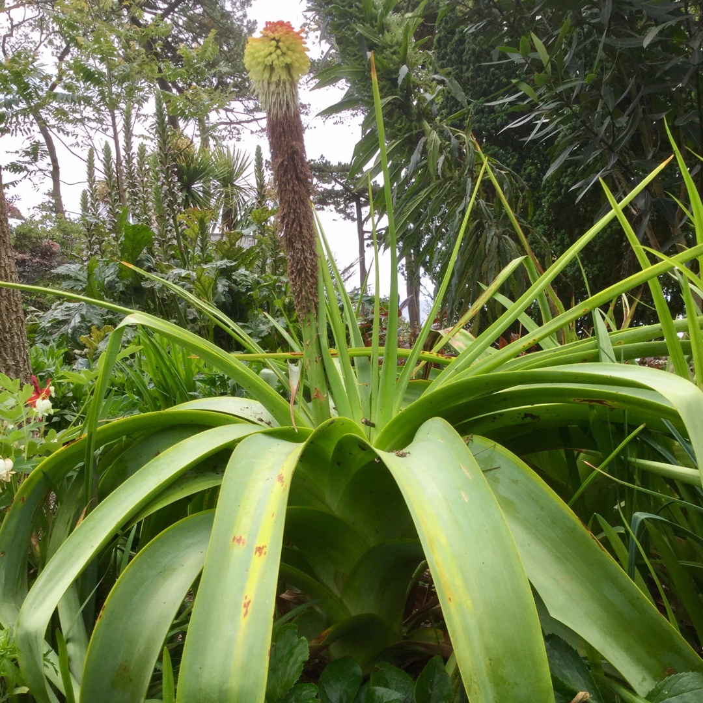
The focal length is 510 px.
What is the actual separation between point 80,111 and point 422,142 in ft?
33.7

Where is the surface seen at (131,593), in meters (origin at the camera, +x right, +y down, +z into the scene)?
(-0.21, 0.23, 0.49)

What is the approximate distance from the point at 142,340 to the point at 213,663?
1324 mm

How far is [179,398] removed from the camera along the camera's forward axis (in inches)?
60.6

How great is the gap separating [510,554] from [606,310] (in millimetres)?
3085

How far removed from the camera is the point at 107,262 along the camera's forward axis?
13.5 ft

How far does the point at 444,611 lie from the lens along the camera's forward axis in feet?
1.18

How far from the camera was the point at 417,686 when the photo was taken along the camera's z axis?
1.64 ft

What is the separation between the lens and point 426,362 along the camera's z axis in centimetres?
106

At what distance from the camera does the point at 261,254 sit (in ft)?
16.5

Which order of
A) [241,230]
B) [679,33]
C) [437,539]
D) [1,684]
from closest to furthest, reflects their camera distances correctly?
1. [437,539]
2. [1,684]
3. [679,33]
4. [241,230]

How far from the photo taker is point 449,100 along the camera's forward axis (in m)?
4.83

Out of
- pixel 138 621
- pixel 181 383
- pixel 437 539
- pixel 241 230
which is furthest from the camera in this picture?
pixel 241 230

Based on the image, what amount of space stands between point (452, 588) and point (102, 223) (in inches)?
215

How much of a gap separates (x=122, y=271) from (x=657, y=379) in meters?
3.93

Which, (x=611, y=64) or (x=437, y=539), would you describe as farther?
(x=611, y=64)

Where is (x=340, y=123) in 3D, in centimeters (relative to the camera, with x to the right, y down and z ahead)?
(-29, -580, 1304)

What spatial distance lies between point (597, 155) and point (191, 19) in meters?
12.6

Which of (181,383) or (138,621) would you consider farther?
(181,383)

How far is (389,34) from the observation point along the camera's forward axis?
2553 millimetres

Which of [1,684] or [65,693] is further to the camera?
[1,684]

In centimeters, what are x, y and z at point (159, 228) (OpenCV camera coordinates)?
(-185, -119, 493)

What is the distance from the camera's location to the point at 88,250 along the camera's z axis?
4965 mm
